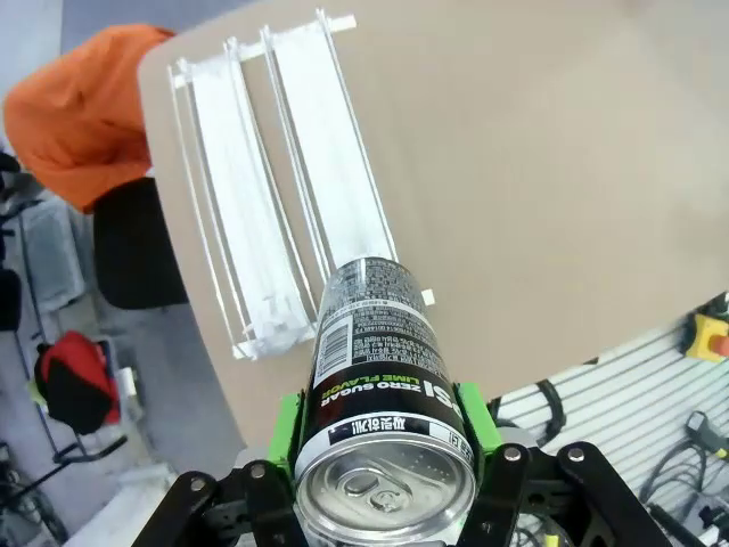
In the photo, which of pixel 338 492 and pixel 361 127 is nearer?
pixel 338 492

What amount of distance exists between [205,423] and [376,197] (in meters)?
1.342

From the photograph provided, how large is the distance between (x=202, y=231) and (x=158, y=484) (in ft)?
4.804

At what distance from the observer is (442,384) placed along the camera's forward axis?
0.130 metres

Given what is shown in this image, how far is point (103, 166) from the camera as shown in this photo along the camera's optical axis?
84.5 cm

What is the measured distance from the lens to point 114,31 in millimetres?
576

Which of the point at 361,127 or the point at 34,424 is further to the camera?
the point at 34,424

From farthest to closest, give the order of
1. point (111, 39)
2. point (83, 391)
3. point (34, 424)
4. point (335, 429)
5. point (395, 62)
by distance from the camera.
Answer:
point (34, 424)
point (83, 391)
point (111, 39)
point (395, 62)
point (335, 429)

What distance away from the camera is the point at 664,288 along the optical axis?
47.4 centimetres

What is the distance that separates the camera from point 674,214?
464mm

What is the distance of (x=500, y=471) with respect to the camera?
9.6 cm

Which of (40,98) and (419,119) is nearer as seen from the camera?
(419,119)

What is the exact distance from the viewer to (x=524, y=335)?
1.579 feet

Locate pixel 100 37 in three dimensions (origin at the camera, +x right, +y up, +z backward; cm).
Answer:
(-54.0, 51.2, -57.4)

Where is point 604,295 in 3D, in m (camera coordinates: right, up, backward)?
(0.300, -0.001, -0.476)

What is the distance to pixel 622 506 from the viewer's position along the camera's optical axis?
7.6 centimetres

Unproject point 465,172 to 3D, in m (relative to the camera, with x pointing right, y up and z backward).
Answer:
(0.110, 0.144, -0.464)

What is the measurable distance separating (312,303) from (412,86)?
28.9cm

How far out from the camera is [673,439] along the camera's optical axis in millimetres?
637

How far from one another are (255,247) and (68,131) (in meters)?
0.689

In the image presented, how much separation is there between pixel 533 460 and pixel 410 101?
17.73 inches

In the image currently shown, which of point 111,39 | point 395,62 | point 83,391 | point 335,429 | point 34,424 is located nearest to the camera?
point 335,429

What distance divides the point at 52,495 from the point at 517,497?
248.8cm
